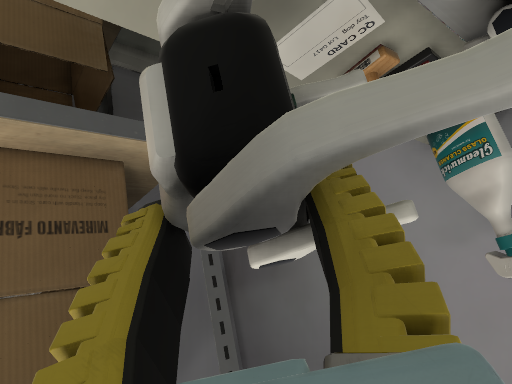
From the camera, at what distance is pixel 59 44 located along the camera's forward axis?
2.128 feet

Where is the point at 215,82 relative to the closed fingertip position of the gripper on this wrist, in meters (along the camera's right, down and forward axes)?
(-0.006, -0.042, -0.043)

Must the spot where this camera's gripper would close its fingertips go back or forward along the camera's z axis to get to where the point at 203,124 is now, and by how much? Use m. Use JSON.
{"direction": "back", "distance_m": 0.052}

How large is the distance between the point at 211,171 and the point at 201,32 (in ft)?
0.136

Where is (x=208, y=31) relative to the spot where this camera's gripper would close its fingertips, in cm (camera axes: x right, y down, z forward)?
(-0.8, -5.6, -4.4)

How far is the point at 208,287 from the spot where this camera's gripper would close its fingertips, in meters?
0.461

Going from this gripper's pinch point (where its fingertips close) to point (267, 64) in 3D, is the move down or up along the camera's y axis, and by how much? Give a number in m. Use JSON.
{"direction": "up", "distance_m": 0.046}

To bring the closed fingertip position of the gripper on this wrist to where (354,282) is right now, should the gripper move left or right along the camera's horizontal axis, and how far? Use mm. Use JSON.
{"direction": "right", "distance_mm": 27}

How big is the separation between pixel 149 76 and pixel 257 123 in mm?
41

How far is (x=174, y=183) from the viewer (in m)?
0.101

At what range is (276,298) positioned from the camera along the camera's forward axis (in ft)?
3.196

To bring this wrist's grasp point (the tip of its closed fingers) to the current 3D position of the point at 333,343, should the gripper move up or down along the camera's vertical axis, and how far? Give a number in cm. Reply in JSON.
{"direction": "down", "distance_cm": 1.9}

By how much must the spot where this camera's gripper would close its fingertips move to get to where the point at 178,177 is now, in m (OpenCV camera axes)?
(-0.016, -0.014, -0.045)

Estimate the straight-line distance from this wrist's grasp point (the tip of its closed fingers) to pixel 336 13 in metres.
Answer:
0.243

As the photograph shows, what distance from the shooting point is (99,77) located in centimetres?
77.4

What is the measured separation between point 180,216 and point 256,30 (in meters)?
0.065

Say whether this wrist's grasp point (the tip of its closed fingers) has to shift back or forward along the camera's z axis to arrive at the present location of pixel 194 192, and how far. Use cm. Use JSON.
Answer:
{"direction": "back", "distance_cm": 4.4}

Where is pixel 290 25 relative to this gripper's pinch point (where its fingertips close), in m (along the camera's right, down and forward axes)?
(0.036, -0.159, 0.160)

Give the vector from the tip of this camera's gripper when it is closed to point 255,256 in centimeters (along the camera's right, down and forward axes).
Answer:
(0.5, 2.5, 4.1)

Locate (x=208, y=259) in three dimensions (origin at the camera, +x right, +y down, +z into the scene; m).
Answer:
(-0.083, 0.118, 0.590)
